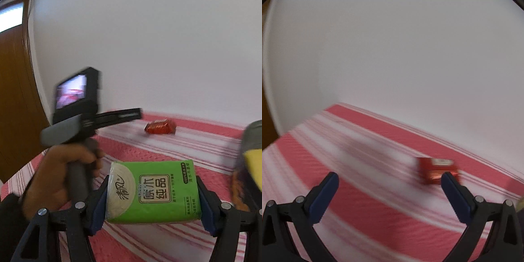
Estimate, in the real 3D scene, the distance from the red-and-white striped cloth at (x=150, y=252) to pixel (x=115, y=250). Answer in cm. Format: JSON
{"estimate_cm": 4.8}
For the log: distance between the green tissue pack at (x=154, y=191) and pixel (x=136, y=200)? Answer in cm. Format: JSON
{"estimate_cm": 1.4}
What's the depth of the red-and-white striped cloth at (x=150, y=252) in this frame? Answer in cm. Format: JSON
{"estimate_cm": 12.0}
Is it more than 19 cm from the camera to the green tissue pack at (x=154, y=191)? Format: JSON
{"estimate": false}
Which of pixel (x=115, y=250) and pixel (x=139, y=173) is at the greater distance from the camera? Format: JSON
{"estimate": "pixel (x=115, y=250)"}
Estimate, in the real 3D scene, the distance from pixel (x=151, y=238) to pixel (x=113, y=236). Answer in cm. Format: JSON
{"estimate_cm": 5.4}
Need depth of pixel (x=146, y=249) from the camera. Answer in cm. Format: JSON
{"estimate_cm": 12.5}
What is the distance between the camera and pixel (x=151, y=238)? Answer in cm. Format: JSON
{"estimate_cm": 13.8}
